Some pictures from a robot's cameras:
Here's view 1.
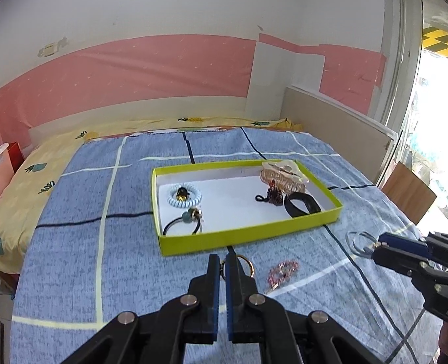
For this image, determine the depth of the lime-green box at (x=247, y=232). Approximately 23.1 cm.
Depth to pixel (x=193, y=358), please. Approximately 12.3 cm.
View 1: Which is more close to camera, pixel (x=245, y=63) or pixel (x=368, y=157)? Pixel (x=368, y=157).
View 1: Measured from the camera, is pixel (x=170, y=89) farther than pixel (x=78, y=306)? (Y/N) Y.
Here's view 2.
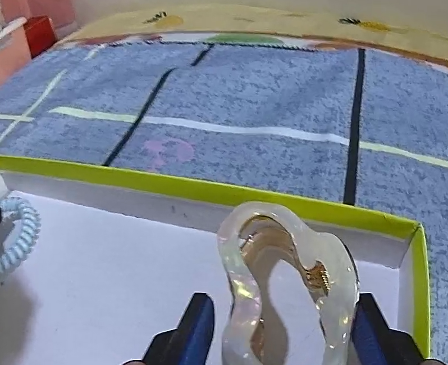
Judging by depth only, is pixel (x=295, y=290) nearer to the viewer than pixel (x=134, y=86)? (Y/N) Y.
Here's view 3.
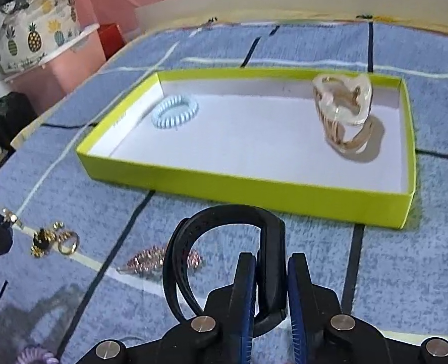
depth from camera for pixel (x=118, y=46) Approximately 160.4 cm.
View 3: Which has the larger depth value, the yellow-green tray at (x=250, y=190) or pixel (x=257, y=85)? Pixel (x=257, y=85).
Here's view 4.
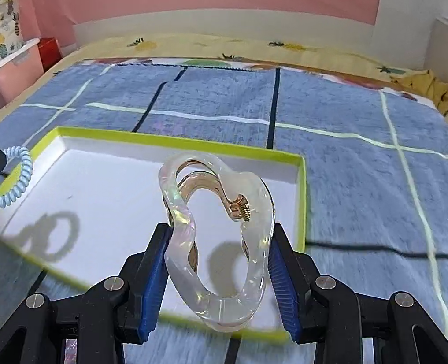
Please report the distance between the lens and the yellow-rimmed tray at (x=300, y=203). Approximately 20.5 cm.
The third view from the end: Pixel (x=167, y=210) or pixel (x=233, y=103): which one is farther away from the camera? Pixel (x=233, y=103).
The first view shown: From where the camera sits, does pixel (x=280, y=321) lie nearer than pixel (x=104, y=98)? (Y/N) Y.
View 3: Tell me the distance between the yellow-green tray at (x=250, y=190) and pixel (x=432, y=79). Approximately 27.3 cm.
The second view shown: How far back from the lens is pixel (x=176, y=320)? Approximately 14.5 cm.
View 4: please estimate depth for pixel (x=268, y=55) Approximately 111.4 cm.
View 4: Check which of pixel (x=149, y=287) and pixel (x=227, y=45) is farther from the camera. Pixel (x=227, y=45).
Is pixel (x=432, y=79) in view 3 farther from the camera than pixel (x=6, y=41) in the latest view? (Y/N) N.
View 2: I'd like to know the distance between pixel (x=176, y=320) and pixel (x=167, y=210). Approximately 5.7 cm.
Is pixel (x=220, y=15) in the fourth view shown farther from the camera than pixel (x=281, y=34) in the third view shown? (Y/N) Y.
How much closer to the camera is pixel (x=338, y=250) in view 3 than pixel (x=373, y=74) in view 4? 82.3 cm.
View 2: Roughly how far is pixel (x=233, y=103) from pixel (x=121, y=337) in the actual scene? Approximately 18.4 cm.
